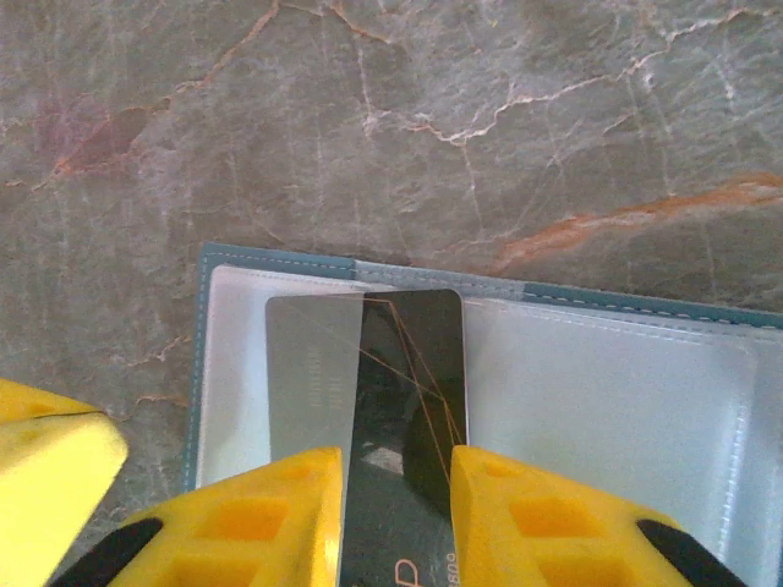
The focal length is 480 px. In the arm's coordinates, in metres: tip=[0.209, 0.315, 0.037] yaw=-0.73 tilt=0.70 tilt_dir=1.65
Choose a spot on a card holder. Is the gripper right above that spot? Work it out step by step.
Card holder: pixel (612, 393)
Going straight down, the gripper lands at: (423, 454)
Error right in the image ~ 0.036 m
Error up in the image ~ 0.015 m
Image right, in the arm's axes = (cos(yaw), sin(yaw)) = (cos(-0.73), sin(-0.73)) = (0.745, -0.667)
Image up, in the arm's axes = (-sin(yaw), cos(yaw)) = (0.667, 0.745)
Move = error right * image right + error up * image up = 0.036 * (0.745, -0.667) + 0.015 * (0.667, 0.745) = (0.037, -0.013) m
Target = tip + move = (0.209, 0.315) + (0.037, -0.013) = (0.246, 0.302) m
Distance to move = sqrt(0.037**2 + (-0.013)**2) = 0.039 m
Lined up (within 0.02 m)? 0.039 >= 0.02, so no
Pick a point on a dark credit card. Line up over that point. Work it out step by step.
Dark credit card: pixel (410, 368)
Going straight down, the gripper lands at: (423, 454)
Error right in the image ~ -0.003 m
Error up in the image ~ 0.017 m
Image right, in the arm's axes = (cos(yaw), sin(yaw)) = (cos(-0.73), sin(-0.73)) = (0.745, -0.667)
Image up, in the arm's axes = (-sin(yaw), cos(yaw)) = (0.667, 0.745)
Move = error right * image right + error up * image up = -0.003 * (0.745, -0.667) + 0.017 * (0.667, 0.745) = (0.009, 0.015) m
Target = tip + move = (0.209, 0.315) + (0.009, 0.015) = (0.218, 0.330) m
Distance to move = sqrt(0.009**2 + 0.015**2) = 0.017 m
Lined up to begin with (within 0.02 m)? 0.017 < 0.02, so yes
